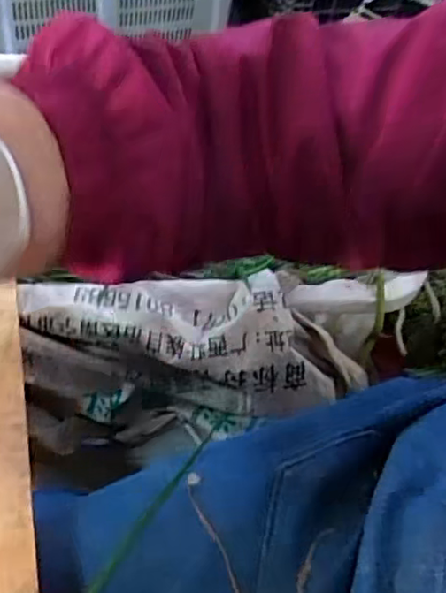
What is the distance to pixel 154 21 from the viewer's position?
132.1 cm

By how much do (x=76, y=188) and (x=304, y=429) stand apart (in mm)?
336

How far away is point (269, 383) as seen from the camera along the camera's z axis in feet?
2.00

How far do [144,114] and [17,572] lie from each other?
0.745 feet

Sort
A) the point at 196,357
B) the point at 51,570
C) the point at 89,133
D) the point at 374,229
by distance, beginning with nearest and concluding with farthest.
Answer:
the point at 89,133 → the point at 374,229 → the point at 51,570 → the point at 196,357

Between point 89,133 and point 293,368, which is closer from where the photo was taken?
point 89,133

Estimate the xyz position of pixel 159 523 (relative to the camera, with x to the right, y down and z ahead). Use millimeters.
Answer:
(-41, 146, 416)

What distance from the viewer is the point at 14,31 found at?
1211mm

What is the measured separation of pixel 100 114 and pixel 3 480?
0.22 meters

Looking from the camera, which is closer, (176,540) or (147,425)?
(176,540)

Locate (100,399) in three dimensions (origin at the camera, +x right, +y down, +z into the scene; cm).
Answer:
(-14.5, 12.0, 74.5)

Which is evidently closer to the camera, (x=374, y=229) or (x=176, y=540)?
(x=374, y=229)

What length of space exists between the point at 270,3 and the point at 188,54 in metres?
1.24

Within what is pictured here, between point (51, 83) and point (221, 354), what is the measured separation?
0.41 meters

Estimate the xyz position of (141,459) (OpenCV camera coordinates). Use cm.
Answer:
(-10.3, 20.3, 79.9)

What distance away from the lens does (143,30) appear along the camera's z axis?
1.34m

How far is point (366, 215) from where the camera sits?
267mm

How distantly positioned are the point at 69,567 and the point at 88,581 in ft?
0.04

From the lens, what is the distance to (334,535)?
41.9cm

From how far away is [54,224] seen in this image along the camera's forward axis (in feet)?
0.68

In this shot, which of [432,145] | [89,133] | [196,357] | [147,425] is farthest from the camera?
[147,425]

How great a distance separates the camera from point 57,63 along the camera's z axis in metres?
0.21

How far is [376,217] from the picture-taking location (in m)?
0.27
